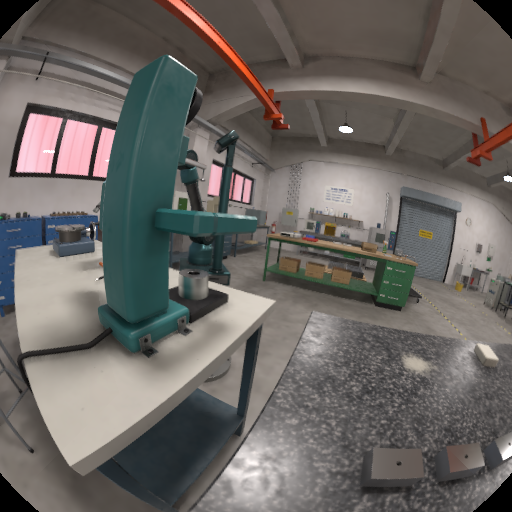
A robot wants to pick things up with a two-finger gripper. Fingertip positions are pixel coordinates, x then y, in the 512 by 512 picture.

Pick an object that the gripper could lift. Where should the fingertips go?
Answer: [[434, 450], [452, 486]]

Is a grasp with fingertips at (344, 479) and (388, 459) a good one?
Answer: No

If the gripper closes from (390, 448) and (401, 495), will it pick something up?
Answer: Yes

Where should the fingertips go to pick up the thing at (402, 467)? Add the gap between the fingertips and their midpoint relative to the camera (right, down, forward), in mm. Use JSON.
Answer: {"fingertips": [[384, 497], [392, 447]], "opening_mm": 87, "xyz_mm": [173, 277, 108]}

